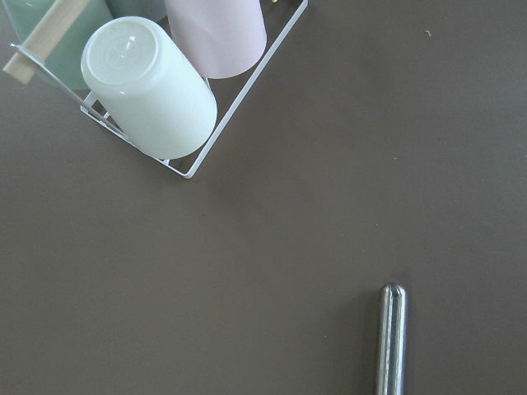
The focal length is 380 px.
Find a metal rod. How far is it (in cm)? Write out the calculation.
Pixel: (394, 299)
Edges: (379, 339), (405, 340)
Span in the image = √((405 - 379)² + (340 - 339)²) = 26 px
True span ≈ 2.2 cm
Depth = focal length · true span / span in the image = 380 · 2.2 / 26 = 32.2 cm
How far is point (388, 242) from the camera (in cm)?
36.2
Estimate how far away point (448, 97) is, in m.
0.38
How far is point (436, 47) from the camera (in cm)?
38.9
